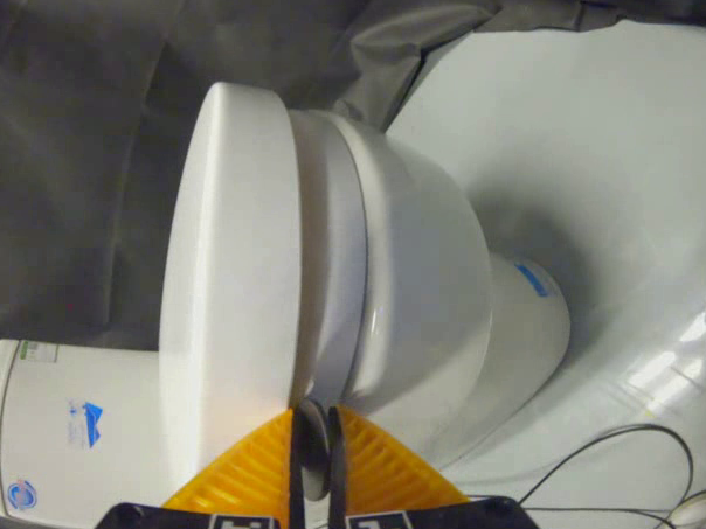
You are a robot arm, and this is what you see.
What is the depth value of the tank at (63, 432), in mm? 335 mm.
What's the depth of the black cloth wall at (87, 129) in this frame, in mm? 628 mm.
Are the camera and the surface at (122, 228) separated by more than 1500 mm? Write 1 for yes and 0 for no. 0
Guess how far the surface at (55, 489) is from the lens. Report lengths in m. 0.25 m.
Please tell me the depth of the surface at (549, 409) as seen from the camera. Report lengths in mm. 401 mm.
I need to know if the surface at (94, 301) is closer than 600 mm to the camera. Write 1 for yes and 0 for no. 0
